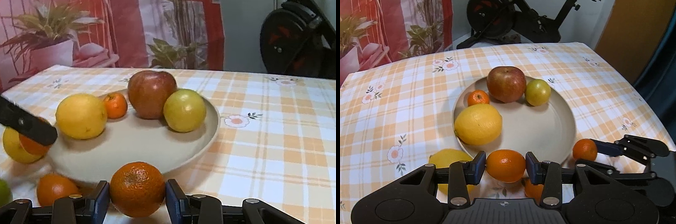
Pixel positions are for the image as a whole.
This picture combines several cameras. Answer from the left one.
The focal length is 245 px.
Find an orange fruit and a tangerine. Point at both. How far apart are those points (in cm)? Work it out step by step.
Orange fruit: at (56, 187), depth ≈ 18.6 cm
Tangerine: at (137, 189), depth ≈ 13.0 cm
Offset across the image ≈ 6.8 cm
Depth offset = 18.6 - 13.0 = 5.6 cm
Distance = sqrt(offset across the image^2 + depth offset^2) = sqrt(6.8^2 + 5.6^2) = 8.8 cm
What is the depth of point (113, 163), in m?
0.248
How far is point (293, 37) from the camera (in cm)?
100.2
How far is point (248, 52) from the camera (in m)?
1.403
